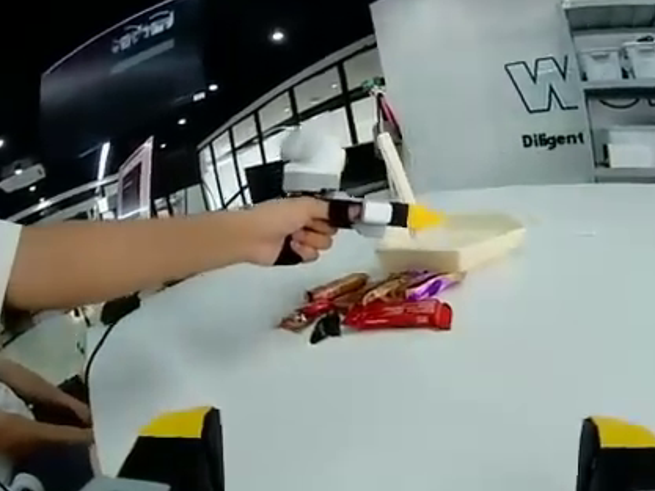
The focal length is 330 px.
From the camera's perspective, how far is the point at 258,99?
4.58 m

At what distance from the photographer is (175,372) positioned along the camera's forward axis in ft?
0.95

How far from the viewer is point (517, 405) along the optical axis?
0.14 meters

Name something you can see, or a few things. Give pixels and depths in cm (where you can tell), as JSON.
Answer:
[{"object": "lettered wall", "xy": [472, 46], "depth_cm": 219.1}, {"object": "container", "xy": [459, 242]}]

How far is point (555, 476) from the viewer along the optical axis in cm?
9.1

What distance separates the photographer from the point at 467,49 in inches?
87.60

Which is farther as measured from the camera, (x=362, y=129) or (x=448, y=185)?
(x=362, y=129)

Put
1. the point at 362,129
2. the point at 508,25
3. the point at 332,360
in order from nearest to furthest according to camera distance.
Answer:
1. the point at 332,360
2. the point at 508,25
3. the point at 362,129

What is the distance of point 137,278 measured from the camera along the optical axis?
271mm

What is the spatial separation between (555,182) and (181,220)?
268.9 cm

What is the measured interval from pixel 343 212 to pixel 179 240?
0.547 feet

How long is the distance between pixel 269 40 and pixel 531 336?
4154 mm

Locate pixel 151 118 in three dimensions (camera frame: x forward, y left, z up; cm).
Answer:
(73.6, 47.5, 33.1)

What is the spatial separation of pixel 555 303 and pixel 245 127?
5.34m

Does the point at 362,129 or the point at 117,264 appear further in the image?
the point at 362,129

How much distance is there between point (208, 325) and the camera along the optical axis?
0.40 m

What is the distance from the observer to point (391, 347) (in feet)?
0.80

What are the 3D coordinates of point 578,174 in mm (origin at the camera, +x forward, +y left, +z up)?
(1976, -1894, 598)
